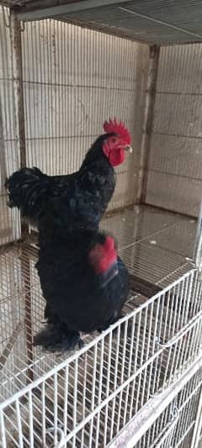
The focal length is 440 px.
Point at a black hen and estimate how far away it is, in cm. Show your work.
Position in the image: (77, 282)
Opposite edges: (59, 207), (77, 343)
Size in pixels = √((77 - 59)² + (343 - 207)²) = 137 px
Physical size ≈ 28.0 cm
Distance from the camera = focal length · physical size / size in pixels = 440 · 28.0 / 137 = 89.9 cm
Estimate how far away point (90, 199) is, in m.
1.110
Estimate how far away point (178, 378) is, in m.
1.058
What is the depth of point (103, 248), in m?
0.772
